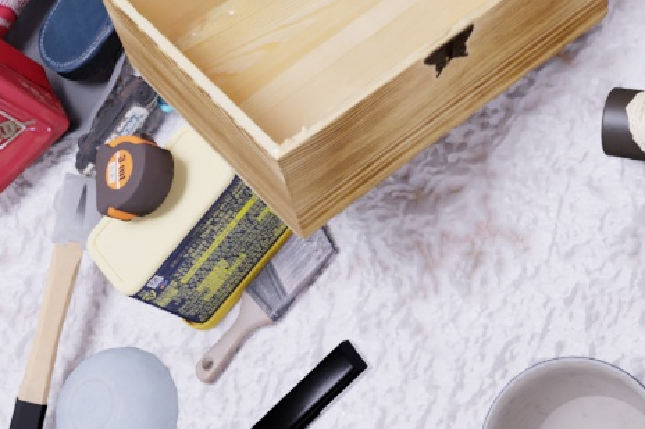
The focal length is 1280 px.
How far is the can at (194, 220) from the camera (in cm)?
95.4
